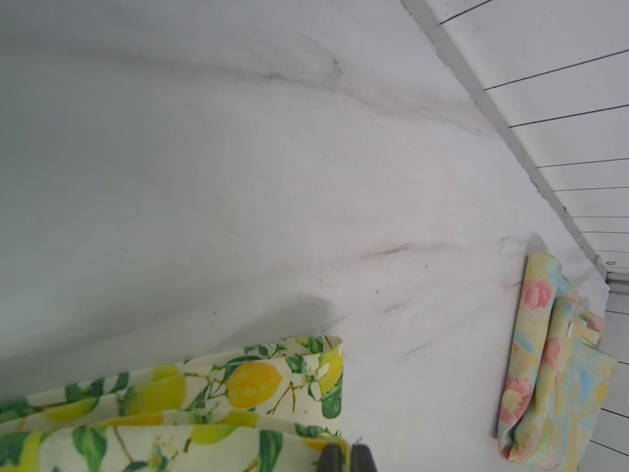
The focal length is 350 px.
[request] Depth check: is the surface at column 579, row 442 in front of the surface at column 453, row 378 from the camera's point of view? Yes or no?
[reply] no
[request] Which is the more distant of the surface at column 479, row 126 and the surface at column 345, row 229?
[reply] the surface at column 479, row 126
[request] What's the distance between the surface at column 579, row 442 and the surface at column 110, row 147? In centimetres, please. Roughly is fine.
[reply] 56 centimeters
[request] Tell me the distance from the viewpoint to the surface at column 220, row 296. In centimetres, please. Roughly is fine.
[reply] 16 centimeters
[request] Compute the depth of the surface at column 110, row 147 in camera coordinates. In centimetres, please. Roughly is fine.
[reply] 13 centimeters
